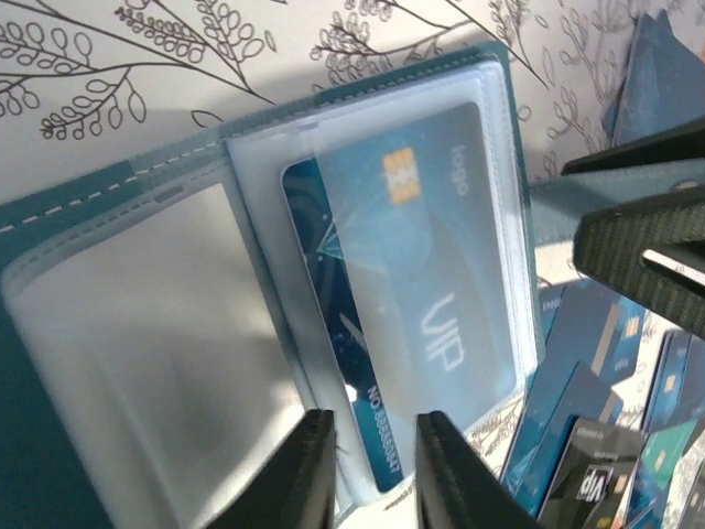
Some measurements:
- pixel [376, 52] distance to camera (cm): 10.8
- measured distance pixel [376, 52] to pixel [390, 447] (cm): 9.4
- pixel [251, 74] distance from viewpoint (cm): 9.3
